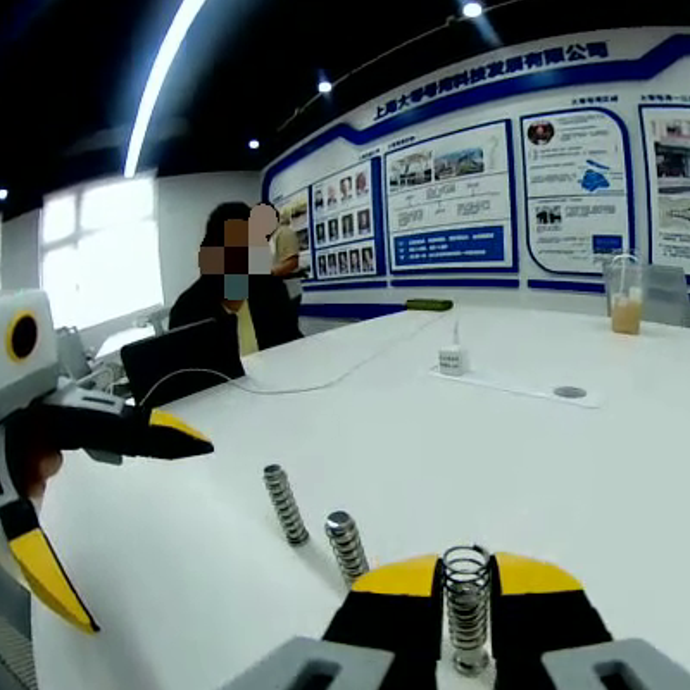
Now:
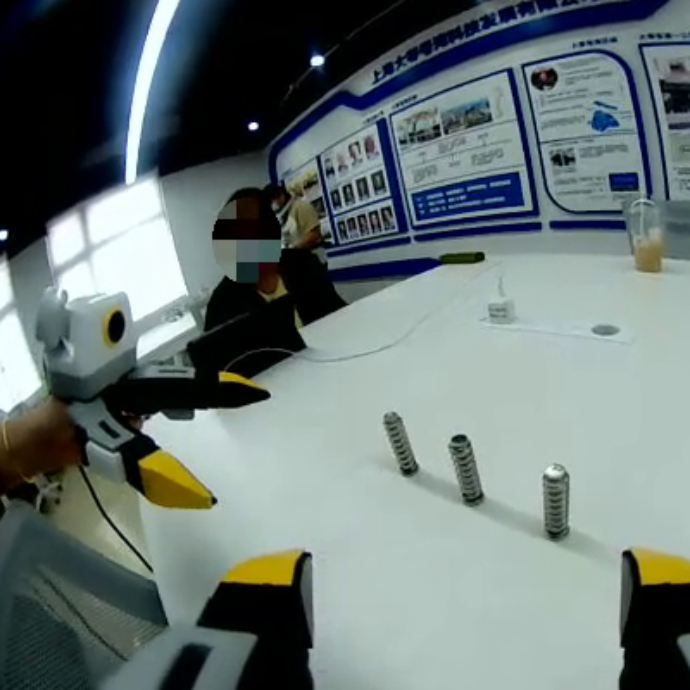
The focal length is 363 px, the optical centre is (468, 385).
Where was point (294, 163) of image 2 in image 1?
[286, 189]
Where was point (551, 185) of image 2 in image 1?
[533, 242]
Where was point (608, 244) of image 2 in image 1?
[584, 305]
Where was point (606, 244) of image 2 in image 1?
[582, 305]
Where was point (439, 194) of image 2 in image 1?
[421, 240]
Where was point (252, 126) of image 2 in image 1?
[253, 144]
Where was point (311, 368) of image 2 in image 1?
[242, 398]
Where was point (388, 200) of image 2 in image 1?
[371, 241]
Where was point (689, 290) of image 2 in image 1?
[667, 354]
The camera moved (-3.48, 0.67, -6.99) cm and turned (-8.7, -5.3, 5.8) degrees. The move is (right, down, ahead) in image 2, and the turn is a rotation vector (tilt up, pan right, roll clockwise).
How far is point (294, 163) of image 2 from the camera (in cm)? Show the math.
Same point in image 1: (286, 189)
Lens distortion: too large to triangulate
Estimated depth: about 335.4 cm
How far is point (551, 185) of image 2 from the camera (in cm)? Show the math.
Same point in image 1: (533, 242)
Lens distortion: too large to triangulate
Estimated depth: about 203.3 cm
